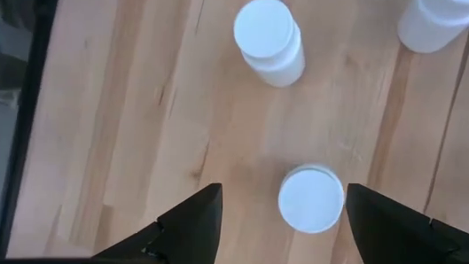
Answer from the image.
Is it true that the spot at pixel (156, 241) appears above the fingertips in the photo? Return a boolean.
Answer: false
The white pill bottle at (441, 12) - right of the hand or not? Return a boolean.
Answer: true
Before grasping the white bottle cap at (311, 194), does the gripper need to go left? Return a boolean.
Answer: false
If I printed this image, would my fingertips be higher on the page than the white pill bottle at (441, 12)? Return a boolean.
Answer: false
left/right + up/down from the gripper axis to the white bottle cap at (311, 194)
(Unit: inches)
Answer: right: 0.6, down: 0.9
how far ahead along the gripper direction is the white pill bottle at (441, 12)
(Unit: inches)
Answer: 3.2
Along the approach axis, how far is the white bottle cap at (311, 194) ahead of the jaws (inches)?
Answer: 1.7
